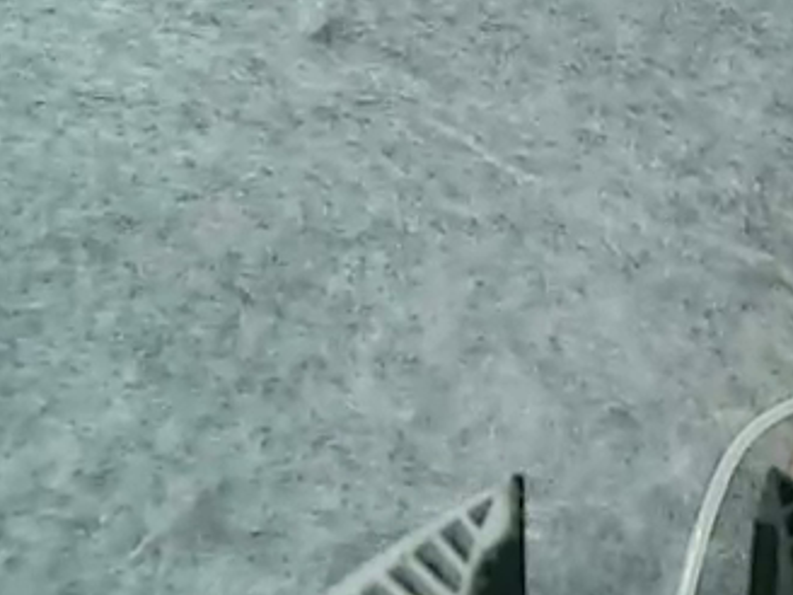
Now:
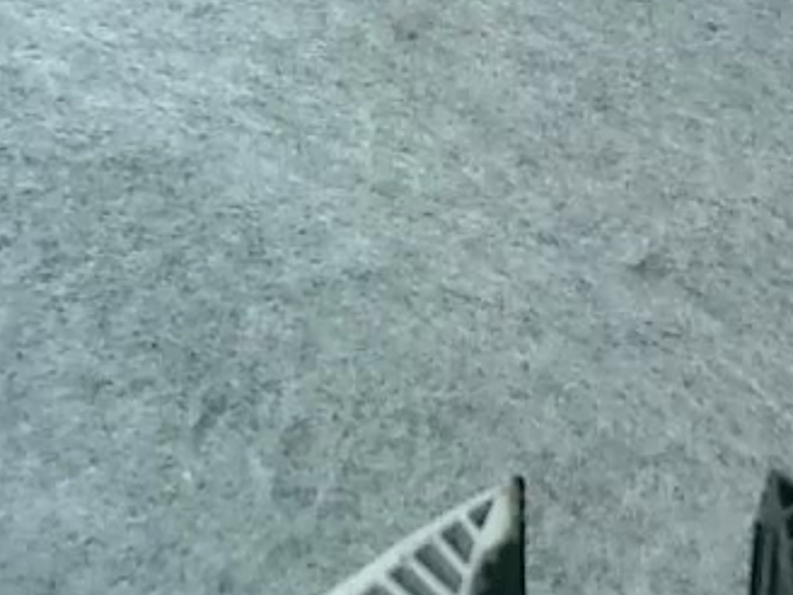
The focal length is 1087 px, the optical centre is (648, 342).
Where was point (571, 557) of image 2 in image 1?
[281, 360]
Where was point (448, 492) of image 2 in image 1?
[121, 317]
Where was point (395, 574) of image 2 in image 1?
on the gripper
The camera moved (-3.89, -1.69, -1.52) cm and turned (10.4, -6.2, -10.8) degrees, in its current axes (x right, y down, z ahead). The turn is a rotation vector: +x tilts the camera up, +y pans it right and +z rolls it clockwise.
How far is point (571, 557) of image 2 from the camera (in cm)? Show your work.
In image 1: (281, 360)
Lens distortion: small
Corrected for the turn = (281, 360) rotated by (-10.4, 6.2, 10.8) degrees = (388, 498)
Shift in x = 388 − 571 = -183 px
Pixels from centre = 388 − 648 = -260 px
Depth = (focal length × move right − pixels from centre × move ahead) ÷ shift = (1087 × (-3.89) − (-260) × (-1.52)) ÷ (-183) = (-4228.43 − 395.2) ÷ (-183) = -4623.63 ÷ (-183) = 25.3 cm
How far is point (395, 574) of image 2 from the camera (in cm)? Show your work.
In image 1: it moves with the camera, so can't triangulate
Depth ≈ 11.1 cm
